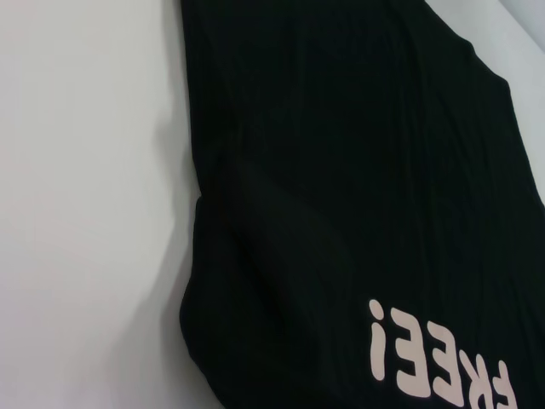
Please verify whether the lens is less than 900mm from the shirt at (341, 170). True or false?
true
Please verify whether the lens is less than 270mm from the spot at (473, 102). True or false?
false
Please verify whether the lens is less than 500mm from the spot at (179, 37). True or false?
true
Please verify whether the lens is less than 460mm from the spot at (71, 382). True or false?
true
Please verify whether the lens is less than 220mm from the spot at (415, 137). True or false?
false
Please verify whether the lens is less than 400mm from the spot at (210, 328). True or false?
true
